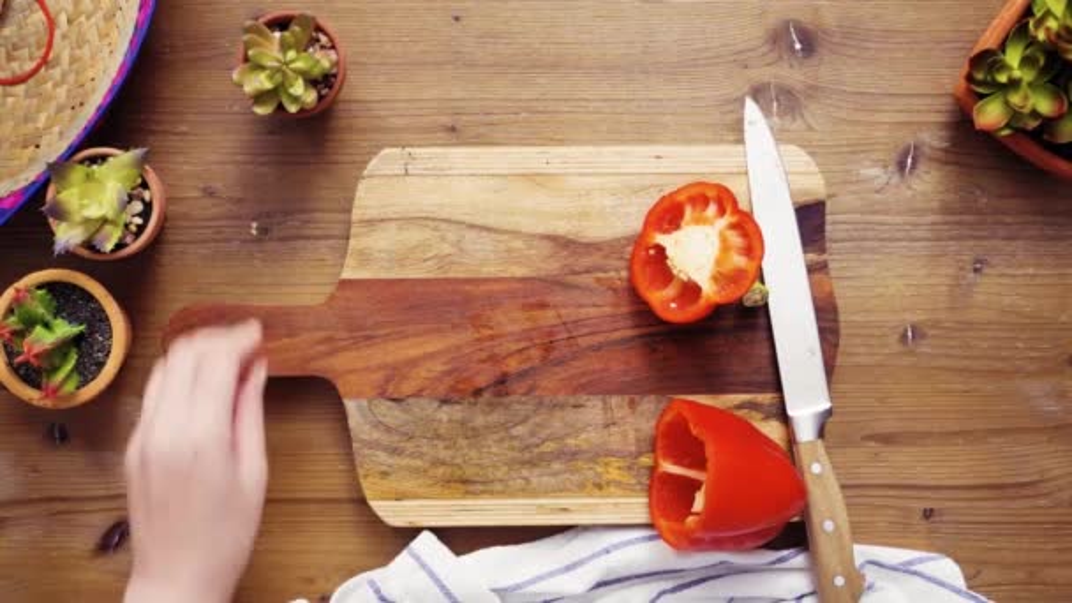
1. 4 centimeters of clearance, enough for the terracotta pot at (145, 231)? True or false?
False
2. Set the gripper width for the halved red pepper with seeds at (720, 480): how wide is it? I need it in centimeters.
8.3 centimeters
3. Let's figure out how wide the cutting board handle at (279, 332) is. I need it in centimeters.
Something like 4.0 centimeters.
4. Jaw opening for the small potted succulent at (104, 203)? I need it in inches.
roughly 2.7 inches
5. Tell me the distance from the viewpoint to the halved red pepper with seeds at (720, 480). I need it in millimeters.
Roughly 836 millimeters from the viewpoint.
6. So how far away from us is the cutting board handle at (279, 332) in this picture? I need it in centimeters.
89.7 centimeters, roughly.
